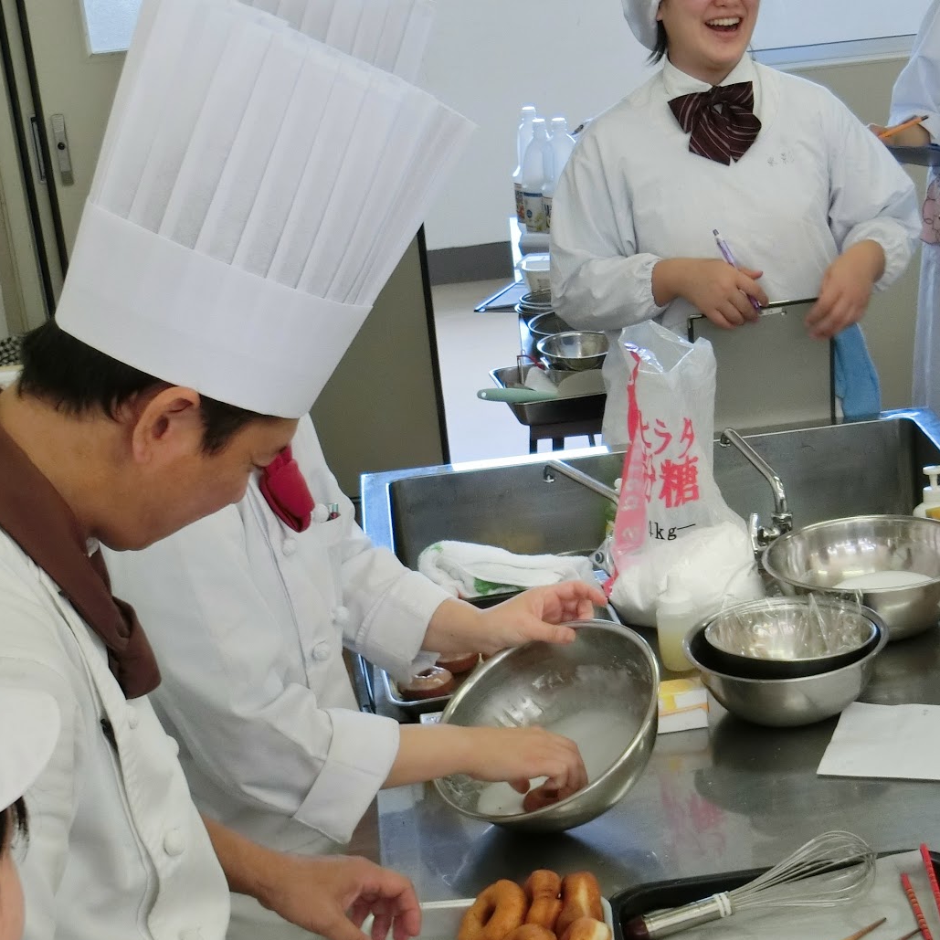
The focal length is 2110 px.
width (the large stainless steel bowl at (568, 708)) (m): 0.3
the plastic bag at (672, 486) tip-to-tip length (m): 0.3
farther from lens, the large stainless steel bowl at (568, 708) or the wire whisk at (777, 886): large stainless steel bowl
